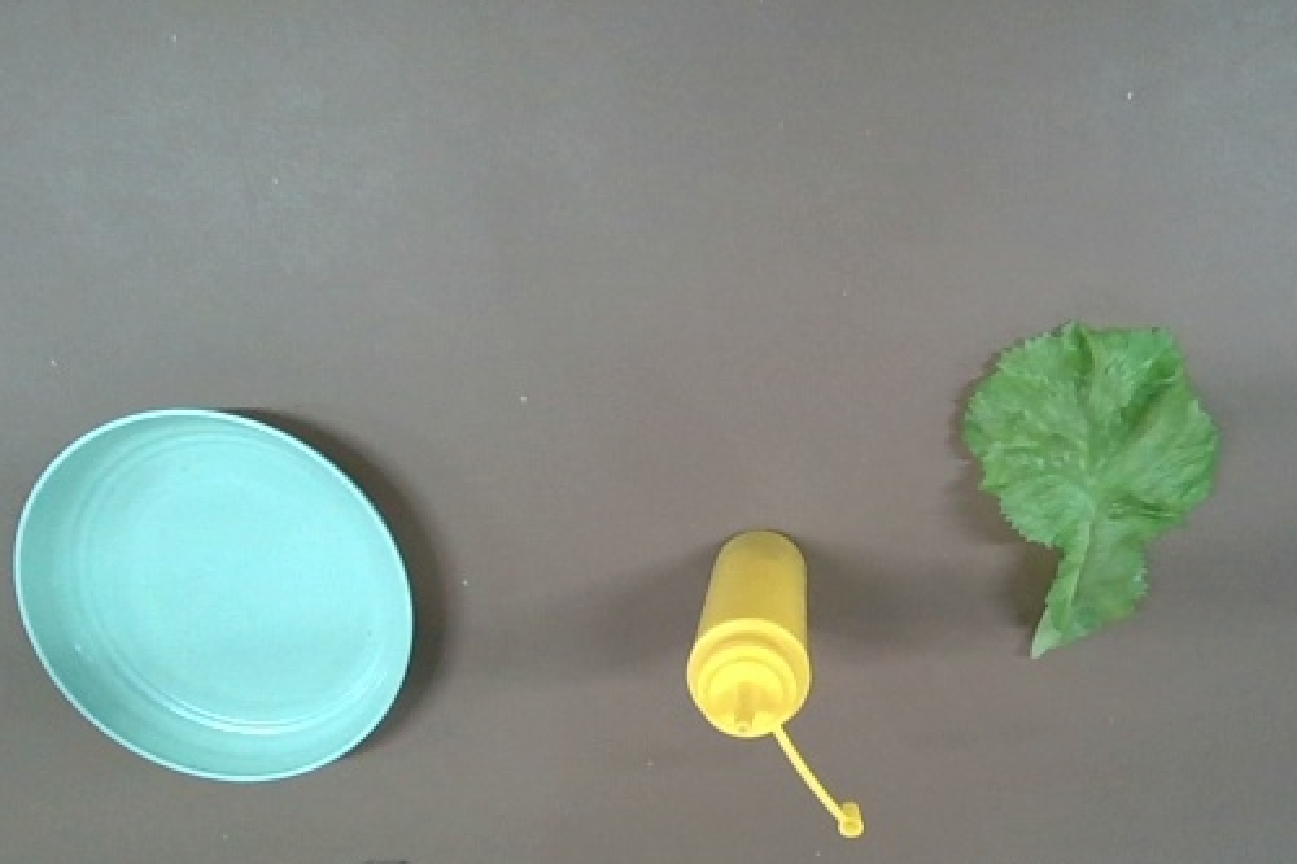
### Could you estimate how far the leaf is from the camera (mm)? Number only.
484

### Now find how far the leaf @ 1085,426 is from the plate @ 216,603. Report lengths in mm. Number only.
451

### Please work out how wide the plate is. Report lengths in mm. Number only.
196

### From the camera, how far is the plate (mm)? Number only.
520

